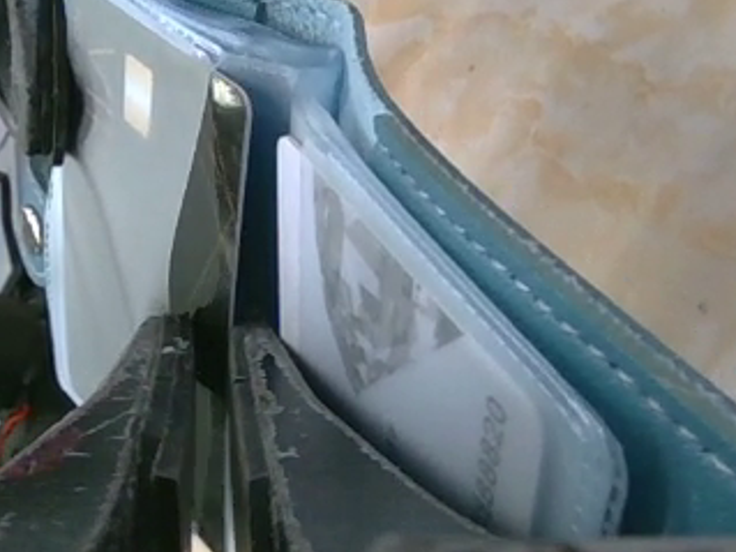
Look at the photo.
what depth is the spot at pixel (167, 197) at
Roughly is fine.
Answer: 14cm
What distance is the spot at pixel (695, 40) from the camera at? Roughly is fine.
Answer: 27cm
Which one is closer to the lens, the spot at pixel (114, 396) or the spot at pixel (47, 342), in this image?
Answer: the spot at pixel (114, 396)
In terms of depth, which comes first from the camera: the spot at pixel (134, 197) or the spot at pixel (211, 396)?
Answer: the spot at pixel (211, 396)
